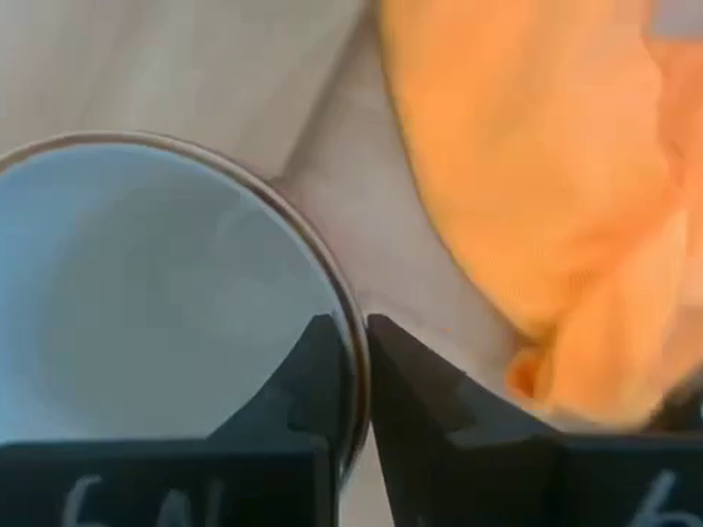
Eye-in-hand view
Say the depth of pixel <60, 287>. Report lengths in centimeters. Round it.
9 centimeters

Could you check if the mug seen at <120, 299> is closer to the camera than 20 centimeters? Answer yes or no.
Yes

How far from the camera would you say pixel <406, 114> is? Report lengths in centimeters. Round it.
27 centimeters

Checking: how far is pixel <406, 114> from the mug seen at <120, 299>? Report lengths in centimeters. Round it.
21 centimeters

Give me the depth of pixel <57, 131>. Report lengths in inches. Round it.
9 inches

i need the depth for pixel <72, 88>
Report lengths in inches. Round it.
9 inches

